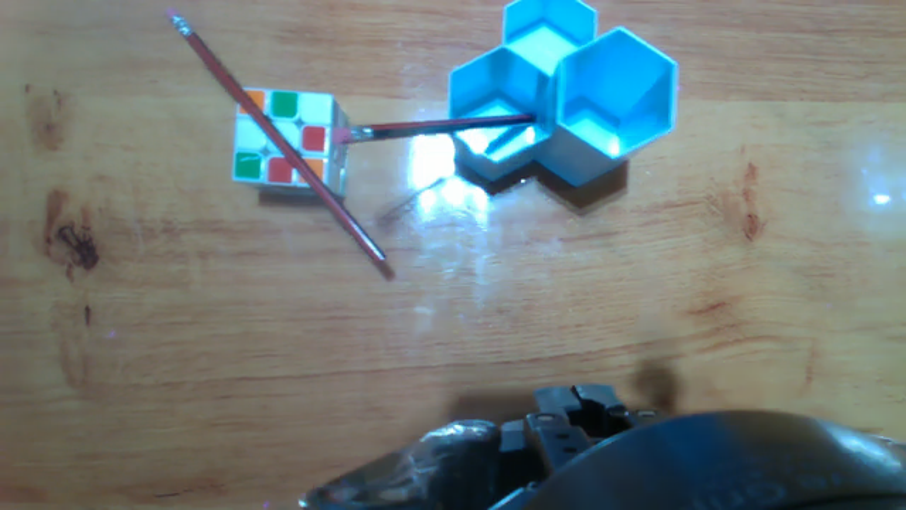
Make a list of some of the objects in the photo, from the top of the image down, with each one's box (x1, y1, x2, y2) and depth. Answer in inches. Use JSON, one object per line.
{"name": "blue hexagonal pencil holder", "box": [449, 0, 678, 186], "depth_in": 16.3}
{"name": "rubik's cube", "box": [232, 89, 348, 196], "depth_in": 14.7}
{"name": "brown pencil", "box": [333, 113, 535, 143], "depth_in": 13.2}

